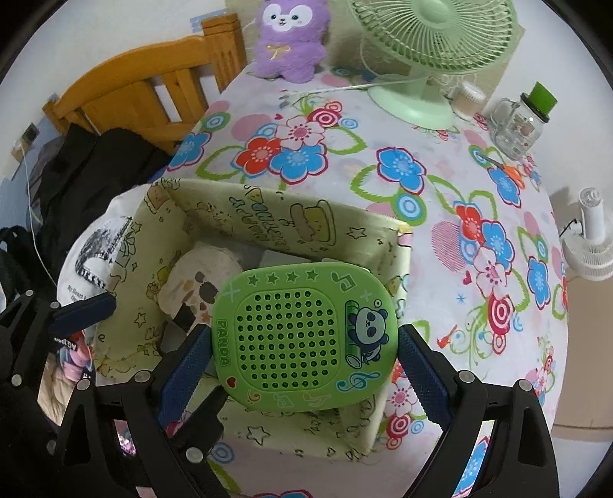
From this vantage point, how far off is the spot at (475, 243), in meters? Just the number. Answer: 0.245
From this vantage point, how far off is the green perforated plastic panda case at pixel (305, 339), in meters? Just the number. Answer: 0.106
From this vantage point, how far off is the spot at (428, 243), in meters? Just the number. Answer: 0.244
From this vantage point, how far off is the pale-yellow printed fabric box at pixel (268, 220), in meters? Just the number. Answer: 0.174
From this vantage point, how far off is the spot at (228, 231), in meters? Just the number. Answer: 0.204
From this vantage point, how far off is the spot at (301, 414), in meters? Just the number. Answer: 0.141
